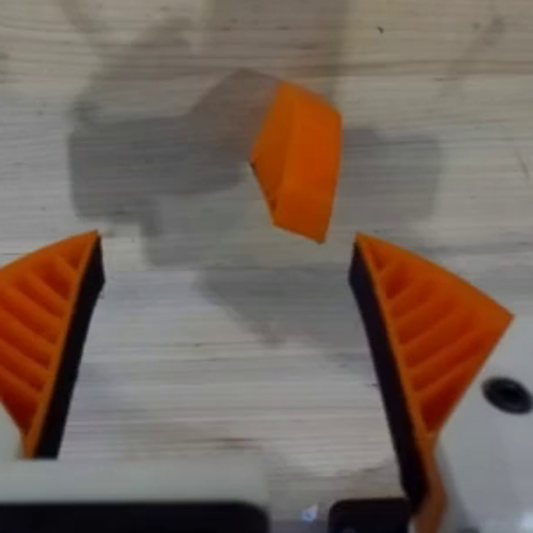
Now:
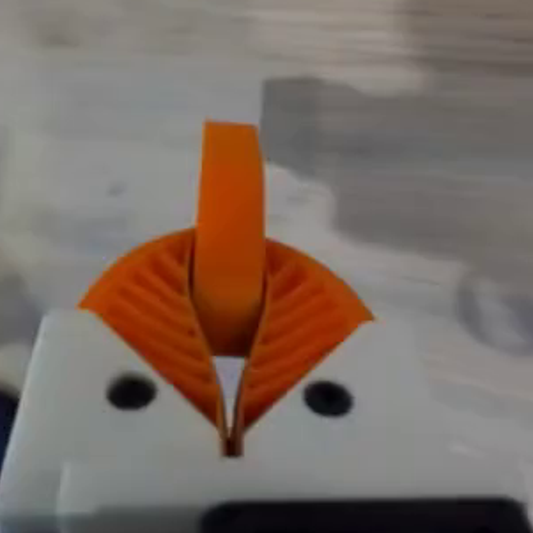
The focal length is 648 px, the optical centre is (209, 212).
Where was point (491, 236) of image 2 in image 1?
hidden
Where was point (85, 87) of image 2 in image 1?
out of view
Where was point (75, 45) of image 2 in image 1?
out of view
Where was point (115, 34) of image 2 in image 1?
out of view
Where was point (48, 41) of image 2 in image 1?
out of view
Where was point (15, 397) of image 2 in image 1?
out of view
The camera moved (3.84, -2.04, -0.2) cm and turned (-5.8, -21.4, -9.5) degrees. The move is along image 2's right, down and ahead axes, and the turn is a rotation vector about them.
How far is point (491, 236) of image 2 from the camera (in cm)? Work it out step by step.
Match in image 1: hidden, so can't triangulate
Depth ≈ 27.3 cm
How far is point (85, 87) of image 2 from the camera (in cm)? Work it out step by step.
Match in image 1: out of view, so can't triangulate
Depth ≈ 31.6 cm
